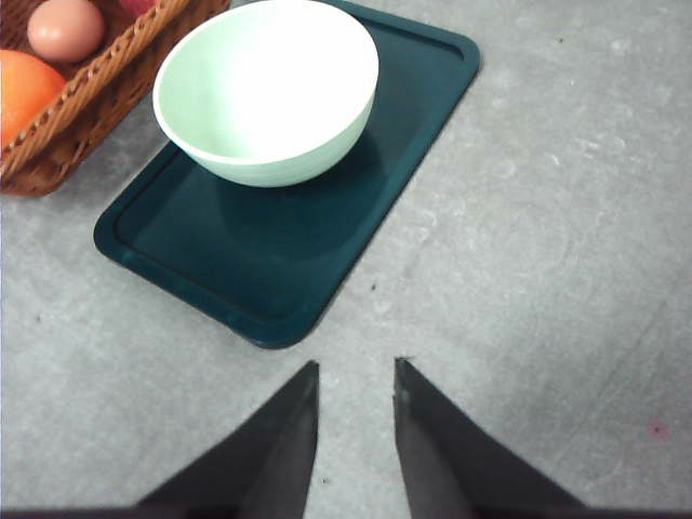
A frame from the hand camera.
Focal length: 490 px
Figure out whether the surface at x=644, y=493 or the surface at x=190, y=161 is nearer the camera. -> surface at x=644, y=493
Figure out whether the surface at x=660, y=101 or the surface at x=154, y=354 is nearer the camera. -> surface at x=154, y=354
what depth is the bare counter at pixel x=541, y=216 at
Give it in centimeters. Digits only. -> 29.7
Estimate depth: the surface at x=225, y=274. Give it in centimeters. Digits only. -> 29.5
Not the pixel distance, the real one: how far is the bare counter at pixel x=541, y=216 from the surface at x=154, y=354? Give it in centimeters. Digits only. -> 24.2
Estimate, in the real 3D scene, the distance from the surface at x=225, y=274 to the surface at x=180, y=172. Give it in centimeters. Digits only. -> 9.0
Give me the range from the camera to the surface at x=180, y=172. Give it in centimeters. Digits only. -> 33.6
how far away is the surface at x=559, y=158 from the camera in this shot
Give it in centimeters. Digits only. -> 31.5
